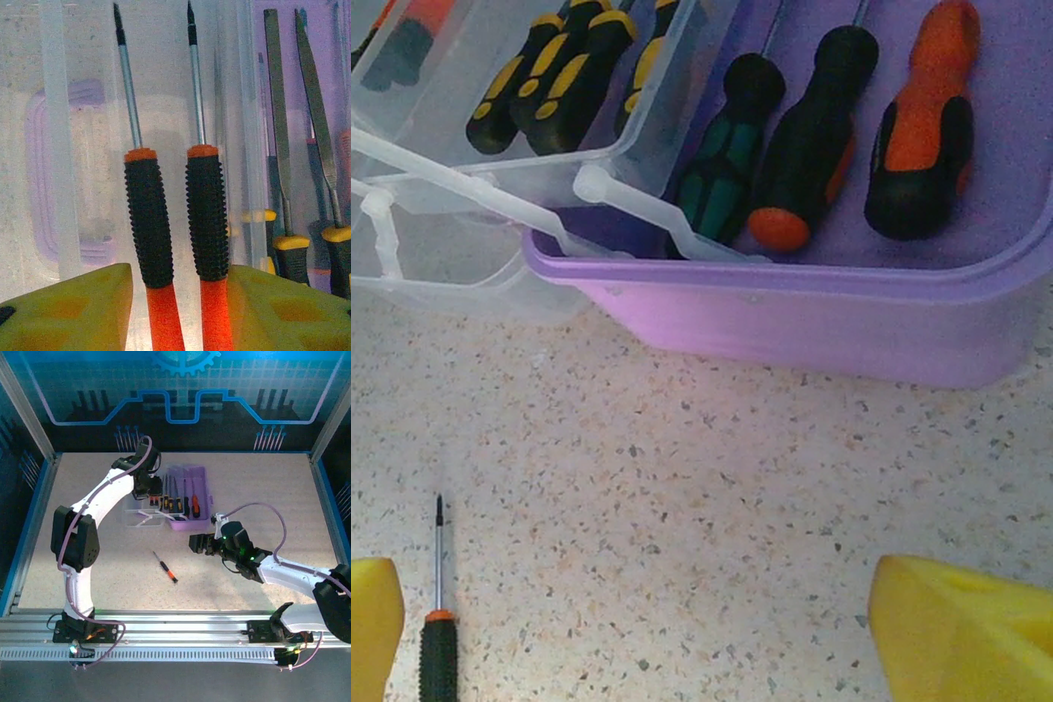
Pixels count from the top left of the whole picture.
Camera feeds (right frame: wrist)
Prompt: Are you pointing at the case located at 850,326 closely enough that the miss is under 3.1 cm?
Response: No.

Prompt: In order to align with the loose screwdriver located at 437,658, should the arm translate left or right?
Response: Left.

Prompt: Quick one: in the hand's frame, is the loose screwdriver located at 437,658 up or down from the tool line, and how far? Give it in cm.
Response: 12 cm down.

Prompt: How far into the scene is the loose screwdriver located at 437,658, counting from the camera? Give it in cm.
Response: 22 cm.

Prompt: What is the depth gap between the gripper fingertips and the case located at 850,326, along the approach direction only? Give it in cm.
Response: 8 cm.

